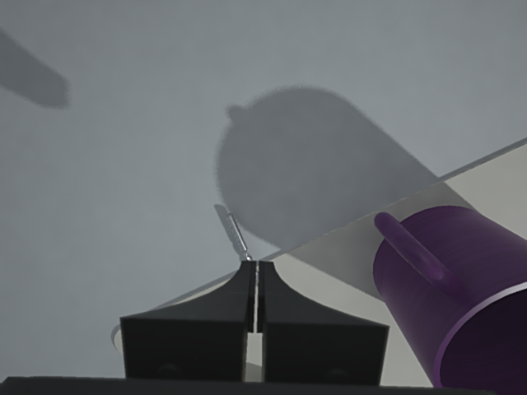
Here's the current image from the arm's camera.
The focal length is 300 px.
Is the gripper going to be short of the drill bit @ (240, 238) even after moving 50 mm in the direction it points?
Yes

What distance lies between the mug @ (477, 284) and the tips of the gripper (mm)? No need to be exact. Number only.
97

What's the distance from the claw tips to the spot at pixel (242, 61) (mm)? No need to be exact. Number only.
117

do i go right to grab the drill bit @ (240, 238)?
No

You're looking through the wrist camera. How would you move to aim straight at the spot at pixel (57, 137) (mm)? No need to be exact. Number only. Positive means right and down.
[-121, -51]

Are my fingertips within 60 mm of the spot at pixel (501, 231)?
No

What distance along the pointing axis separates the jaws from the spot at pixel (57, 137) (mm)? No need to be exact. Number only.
73

